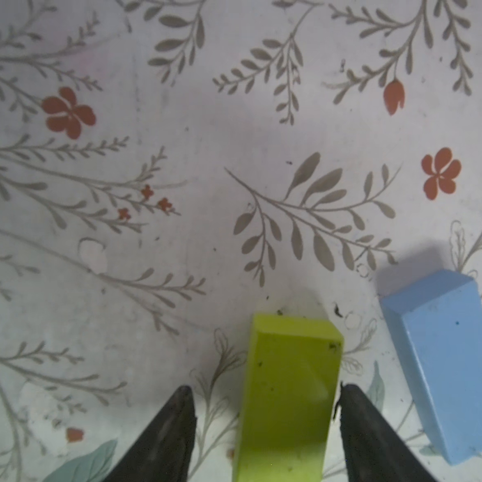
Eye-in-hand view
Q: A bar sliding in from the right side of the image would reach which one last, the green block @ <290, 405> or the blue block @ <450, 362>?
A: The green block.
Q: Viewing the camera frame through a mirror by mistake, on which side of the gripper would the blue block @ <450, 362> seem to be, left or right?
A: Left.
